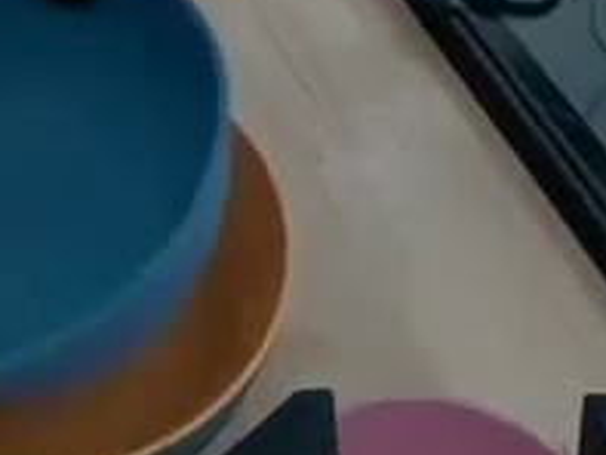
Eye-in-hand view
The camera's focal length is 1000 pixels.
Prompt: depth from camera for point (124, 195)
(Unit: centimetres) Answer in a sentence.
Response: Measured from the camera, point (124, 195) is 32.0 centimetres away.

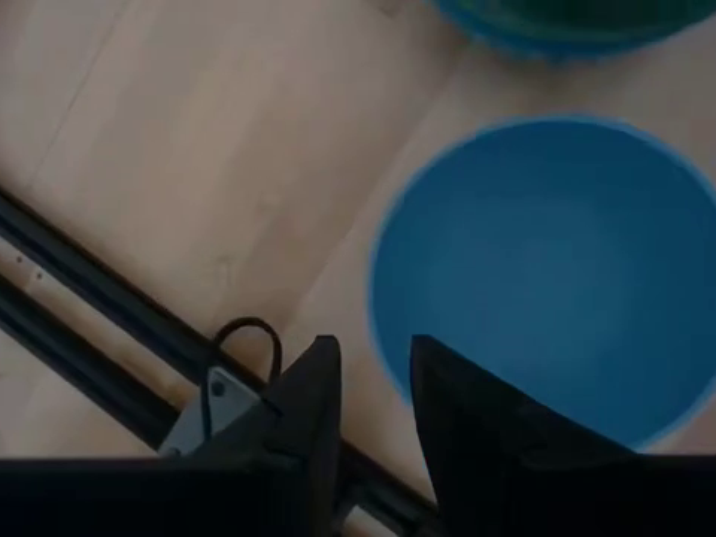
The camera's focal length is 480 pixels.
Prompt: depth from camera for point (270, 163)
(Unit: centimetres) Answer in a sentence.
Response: Measured from the camera, point (270, 163) is 29.3 centimetres away.

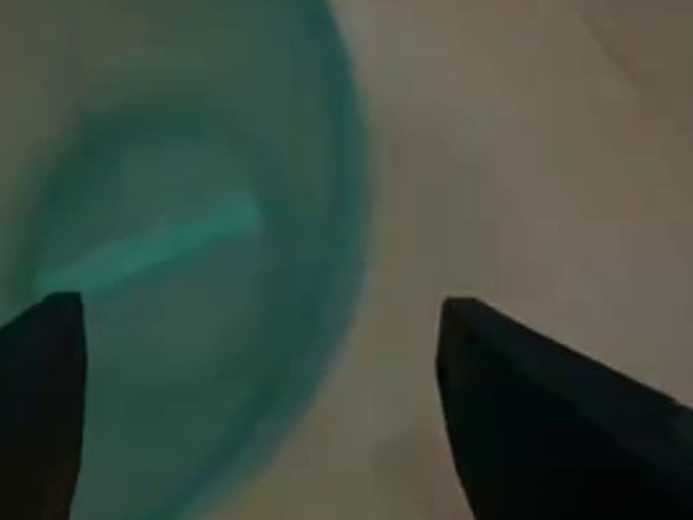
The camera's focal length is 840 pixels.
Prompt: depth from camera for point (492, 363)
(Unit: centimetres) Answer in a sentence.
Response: Measured from the camera, point (492, 363) is 9.3 centimetres away.

